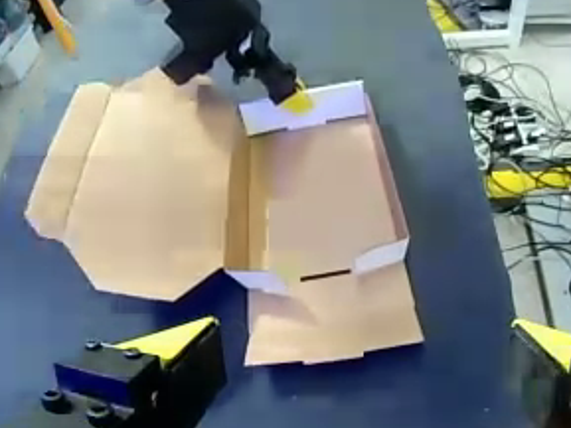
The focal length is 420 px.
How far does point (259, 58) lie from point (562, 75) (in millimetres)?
1597

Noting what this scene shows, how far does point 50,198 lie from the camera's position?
31.6 centimetres

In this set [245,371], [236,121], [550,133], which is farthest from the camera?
[550,133]

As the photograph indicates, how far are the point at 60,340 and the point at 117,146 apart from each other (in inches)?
8.41

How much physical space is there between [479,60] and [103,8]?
107.39 inches

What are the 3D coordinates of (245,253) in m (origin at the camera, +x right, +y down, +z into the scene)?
(-0.036, 0.036, 0.379)

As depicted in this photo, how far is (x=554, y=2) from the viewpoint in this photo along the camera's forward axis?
1.38 meters

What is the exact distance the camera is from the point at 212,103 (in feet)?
1.36

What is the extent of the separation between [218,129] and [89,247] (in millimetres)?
172

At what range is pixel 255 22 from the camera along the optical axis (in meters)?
0.34

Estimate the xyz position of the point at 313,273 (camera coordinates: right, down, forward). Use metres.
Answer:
(0.023, 0.051, 0.357)

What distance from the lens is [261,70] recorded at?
378 millimetres

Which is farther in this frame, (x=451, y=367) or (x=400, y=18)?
(x=400, y=18)

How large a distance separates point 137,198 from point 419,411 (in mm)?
283

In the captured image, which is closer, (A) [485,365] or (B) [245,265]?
(A) [485,365]

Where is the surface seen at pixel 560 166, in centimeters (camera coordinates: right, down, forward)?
(87.6, -14.2, 112.8)

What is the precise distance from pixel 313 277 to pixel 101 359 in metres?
0.28

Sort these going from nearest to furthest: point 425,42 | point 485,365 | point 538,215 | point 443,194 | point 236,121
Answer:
point 485,365, point 443,194, point 236,121, point 425,42, point 538,215

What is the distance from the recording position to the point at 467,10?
1.62m

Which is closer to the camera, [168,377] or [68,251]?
[168,377]

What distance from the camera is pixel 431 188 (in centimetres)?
37.7

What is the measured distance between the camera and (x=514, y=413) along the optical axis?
0.836 ft

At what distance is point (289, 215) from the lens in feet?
1.29
